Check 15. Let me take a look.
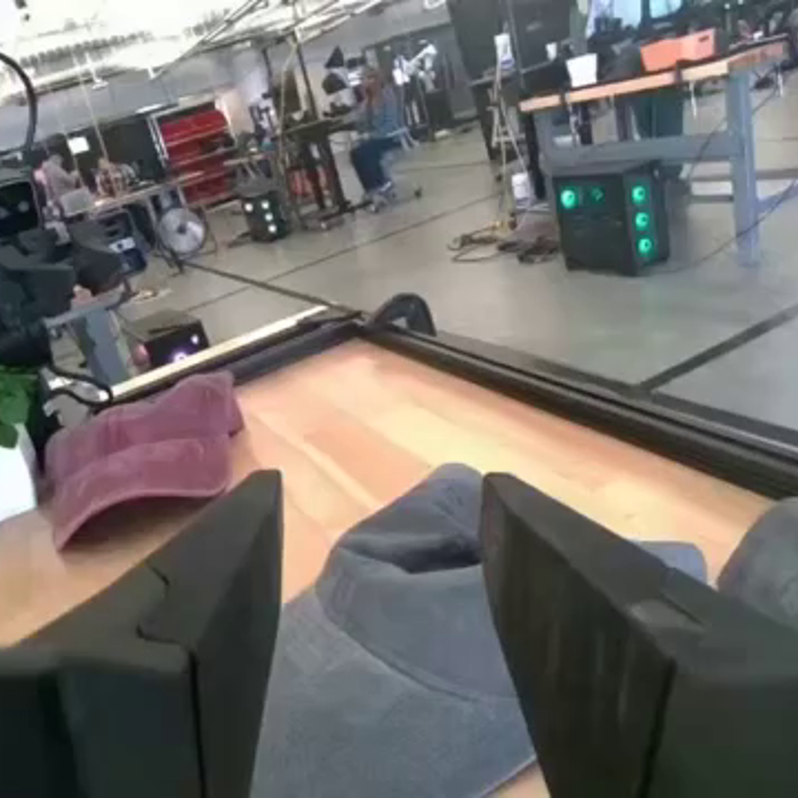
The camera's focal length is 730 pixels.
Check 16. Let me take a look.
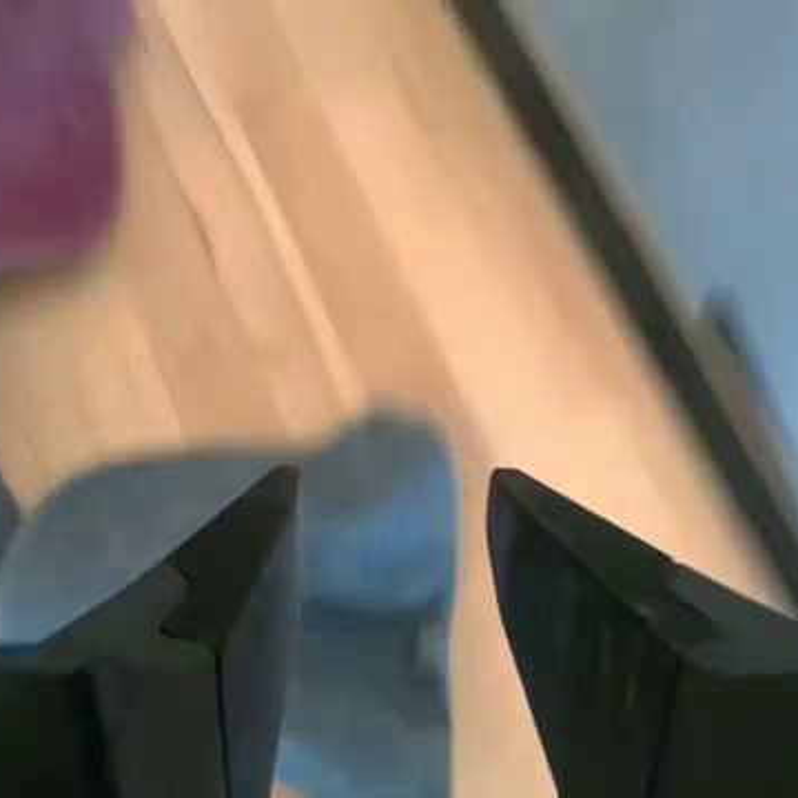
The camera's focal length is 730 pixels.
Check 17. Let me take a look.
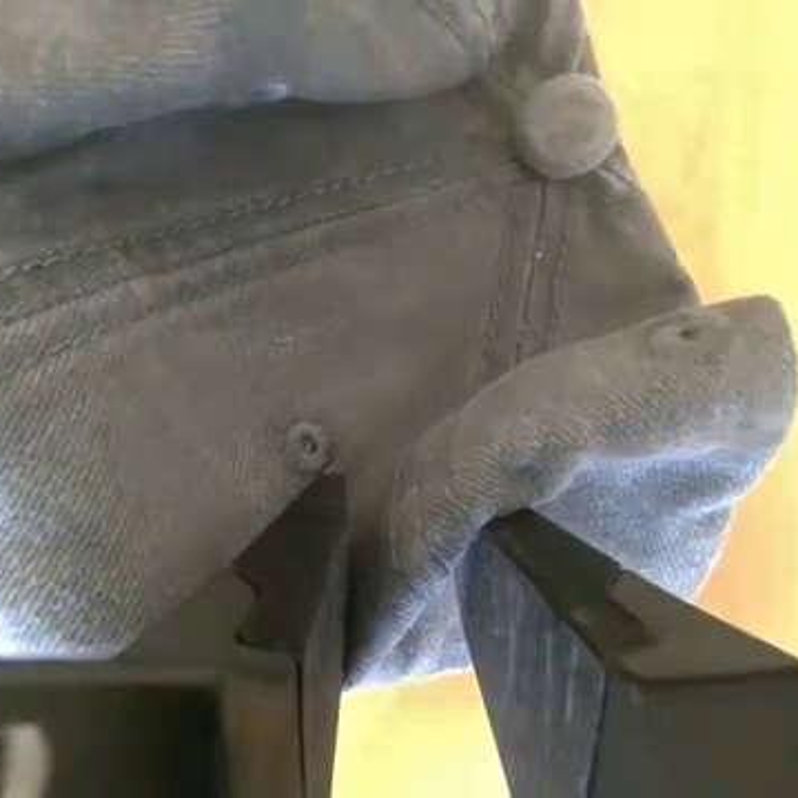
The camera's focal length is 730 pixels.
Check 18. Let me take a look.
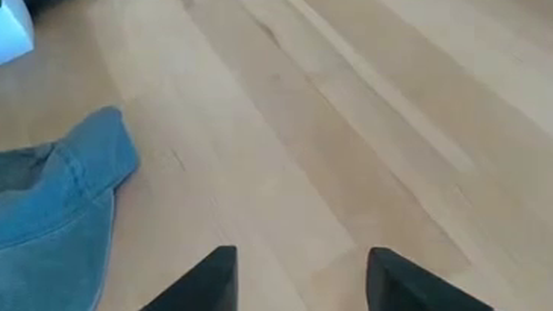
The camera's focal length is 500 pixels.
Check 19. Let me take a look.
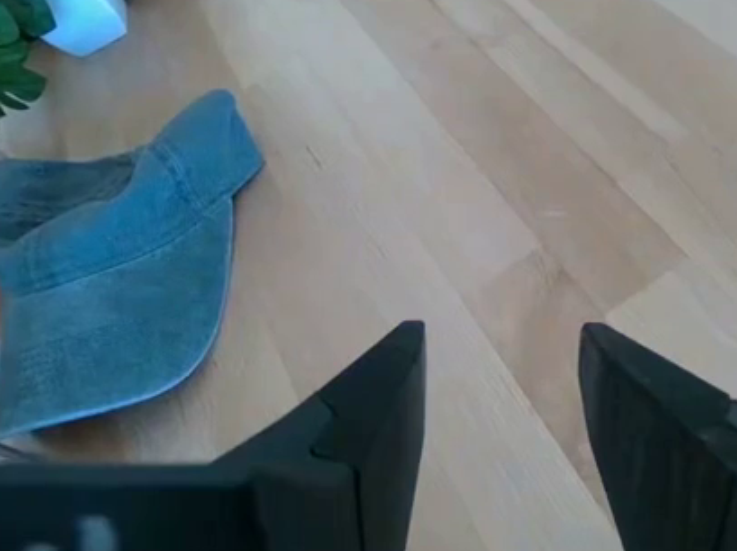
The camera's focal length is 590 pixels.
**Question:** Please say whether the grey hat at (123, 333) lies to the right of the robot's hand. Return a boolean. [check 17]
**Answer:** False

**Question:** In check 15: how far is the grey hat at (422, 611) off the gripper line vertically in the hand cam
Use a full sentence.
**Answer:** For the arm to point straight at the grey hat at (422, 611), its up/down shift in the gripper's own frame is 12.9 cm down.

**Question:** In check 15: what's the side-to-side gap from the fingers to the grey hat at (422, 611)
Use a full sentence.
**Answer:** The side-to-side move that centers the gripper on the grey hat at (422, 611) is 3.2 cm to the right.

